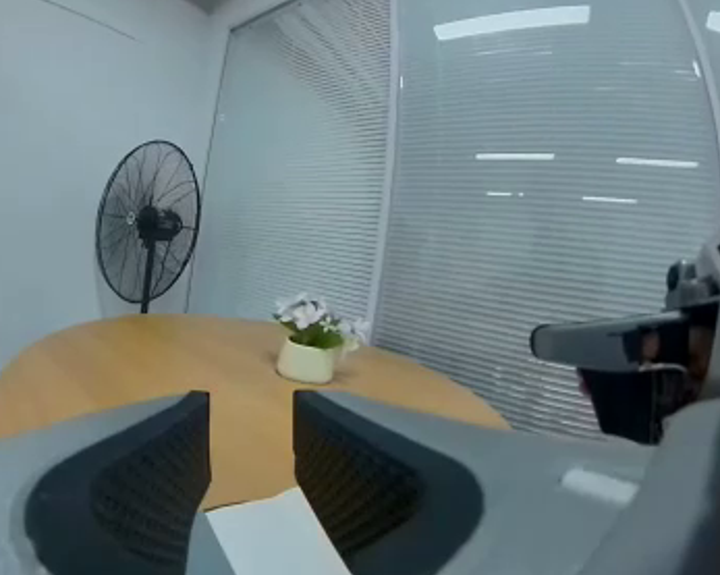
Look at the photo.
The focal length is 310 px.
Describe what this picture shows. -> A gripper's two dark jaws reach toward a rounded wooden table holding a small pot of white flowers, with a black fan and glass panels with blinds behind it.
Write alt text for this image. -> View from a gripper over a wooden table in an office-like room.
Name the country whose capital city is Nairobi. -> Nairobi is the capital of Kenya.
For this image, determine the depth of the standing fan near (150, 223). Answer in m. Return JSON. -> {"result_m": 1.2}
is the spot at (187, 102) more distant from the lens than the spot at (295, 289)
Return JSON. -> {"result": true}
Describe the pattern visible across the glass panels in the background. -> They show many thin, closely spaced horizontal lines from the blinds.
